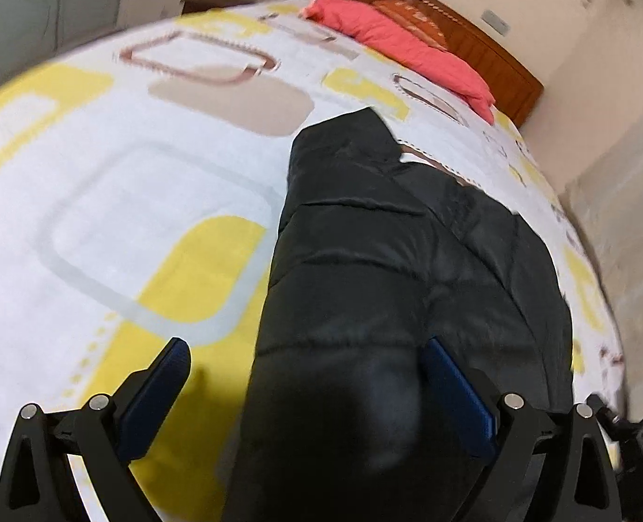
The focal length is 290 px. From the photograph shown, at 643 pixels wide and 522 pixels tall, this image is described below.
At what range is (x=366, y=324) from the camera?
11.7 cm

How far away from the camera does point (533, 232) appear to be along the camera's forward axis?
0.177 m

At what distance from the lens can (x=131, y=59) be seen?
0.289m

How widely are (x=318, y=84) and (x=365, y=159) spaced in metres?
0.330

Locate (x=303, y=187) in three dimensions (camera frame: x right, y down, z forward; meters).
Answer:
(-0.011, -0.046, 0.181)

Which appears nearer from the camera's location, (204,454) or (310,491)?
(310,491)

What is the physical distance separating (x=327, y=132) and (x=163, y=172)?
13.7cm

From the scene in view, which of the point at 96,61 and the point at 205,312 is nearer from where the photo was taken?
the point at 205,312

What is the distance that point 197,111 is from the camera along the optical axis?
10.50 inches

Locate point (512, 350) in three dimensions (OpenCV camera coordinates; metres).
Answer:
(0.097, 0.044, 0.120)

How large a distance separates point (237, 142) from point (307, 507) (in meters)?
0.285

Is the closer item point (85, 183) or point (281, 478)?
point (281, 478)

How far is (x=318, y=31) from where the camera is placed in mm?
742

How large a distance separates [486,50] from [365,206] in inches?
65.55

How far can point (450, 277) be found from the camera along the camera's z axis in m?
0.137

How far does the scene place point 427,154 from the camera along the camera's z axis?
43.4 cm

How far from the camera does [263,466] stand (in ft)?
0.296

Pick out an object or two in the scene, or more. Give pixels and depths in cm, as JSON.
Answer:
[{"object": "patterned bed sheet", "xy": [87, 201], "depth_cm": 16.2}, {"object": "red pillow", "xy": [407, 56], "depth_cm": 86.6}, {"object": "black quilted puffer jacket", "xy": [407, 258], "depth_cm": 14.0}]
